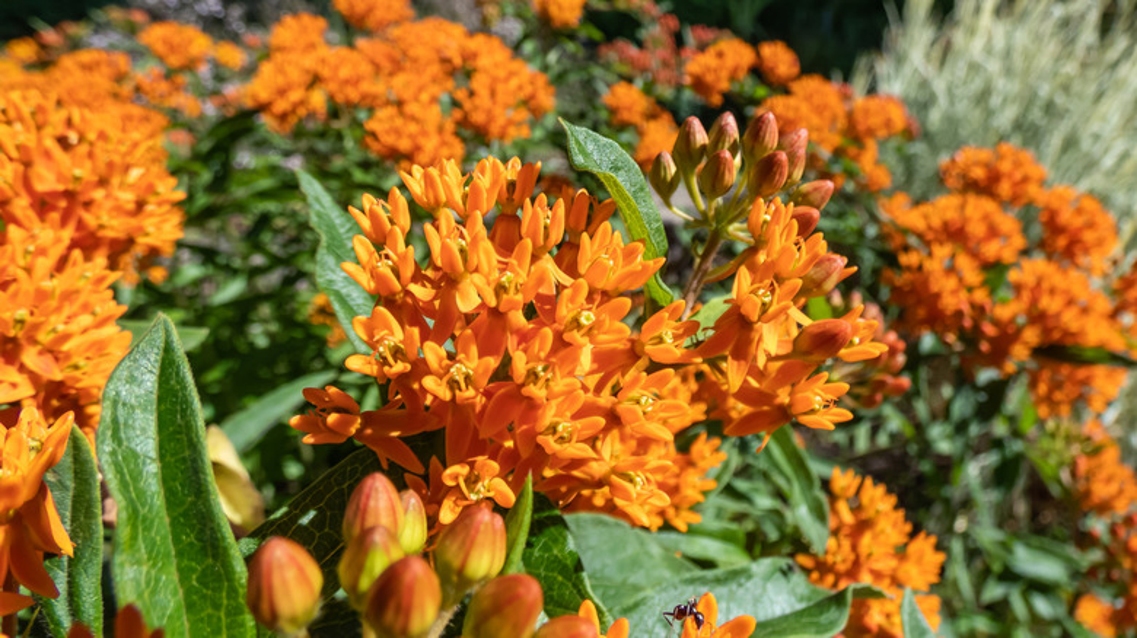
Using depth, how far is the orange flower @ (996, 174) from the green leaf @ (623, 195)?
[A] 17.0 centimeters
[B] 26.7 centimeters
B
Using depth, how far is the red-tipped bud @ (470, 551) from pixel (172, 372)?
[A] 2.5 centimeters
[B] 3.9 centimeters
[C] 1.5 centimeters
B
Using depth, how far is pixel (244, 385) from pixel (955, 292)?
[A] 34.4 centimeters
[B] 20.5 centimeters
B
Which is the far one, the green leaf @ (623, 195) or the red-tipped bud @ (470, 551)?
[A] the red-tipped bud
[B] the green leaf
B
The orange flower @ (996, 174) is how far from the camera?
[A] 64.9 centimeters
[B] 31.9 centimeters
B
Pixel (172, 372) is it farther from camera than pixel (244, 385)?
[A] Yes
[B] No
B
Report the depth value at pixel (1013, 179).
[A] 9.6 centimeters
[B] 17.4 centimeters
[C] 31.5 centimeters
C
Range to pixel (955, 292)?
[A] 25.2 centimeters
[B] 47.1 centimeters
A
